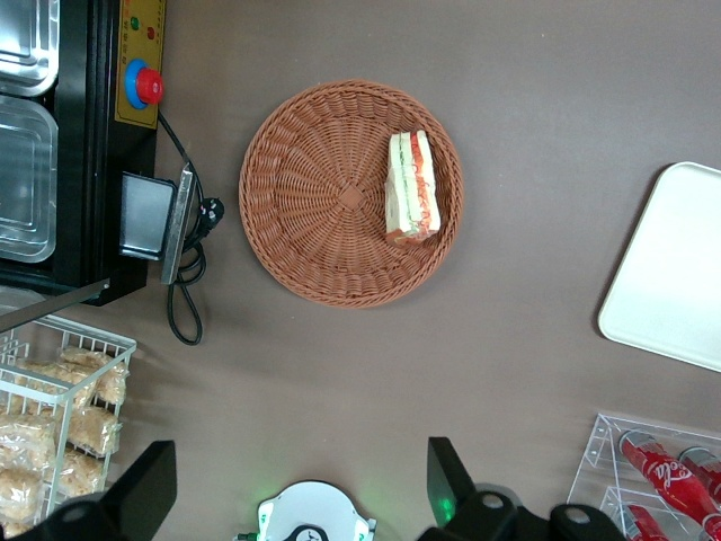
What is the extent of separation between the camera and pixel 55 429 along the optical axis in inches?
21.95

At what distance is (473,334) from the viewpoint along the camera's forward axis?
659 mm

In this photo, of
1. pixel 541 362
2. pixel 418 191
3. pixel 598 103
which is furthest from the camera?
pixel 541 362

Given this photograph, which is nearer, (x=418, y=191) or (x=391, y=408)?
(x=418, y=191)

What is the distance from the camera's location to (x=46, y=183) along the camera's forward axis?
21.51 inches

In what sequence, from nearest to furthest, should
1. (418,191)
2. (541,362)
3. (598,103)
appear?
(418,191)
(598,103)
(541,362)

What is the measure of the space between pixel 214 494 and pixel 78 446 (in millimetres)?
228

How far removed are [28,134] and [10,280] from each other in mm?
180

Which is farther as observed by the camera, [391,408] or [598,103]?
[391,408]

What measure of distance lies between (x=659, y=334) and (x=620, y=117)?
319 mm

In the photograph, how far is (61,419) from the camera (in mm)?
562

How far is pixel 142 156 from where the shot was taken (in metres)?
0.59

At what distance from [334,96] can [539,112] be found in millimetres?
277

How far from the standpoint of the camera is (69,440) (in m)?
0.67

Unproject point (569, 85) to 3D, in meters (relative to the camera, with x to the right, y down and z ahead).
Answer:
(0.274, -0.254, 0.579)

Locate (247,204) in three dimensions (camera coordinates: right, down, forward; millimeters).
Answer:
(-155, -95, 581)

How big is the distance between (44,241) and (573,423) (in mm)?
798

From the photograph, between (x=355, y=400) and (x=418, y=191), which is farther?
(x=355, y=400)

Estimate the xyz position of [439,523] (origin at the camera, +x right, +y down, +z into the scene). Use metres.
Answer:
(0.022, 0.072, 0.127)

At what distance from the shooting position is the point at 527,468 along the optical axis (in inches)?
27.64

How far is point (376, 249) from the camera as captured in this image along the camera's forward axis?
621mm

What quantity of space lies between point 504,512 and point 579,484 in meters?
0.74

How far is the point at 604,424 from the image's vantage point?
2.226ft
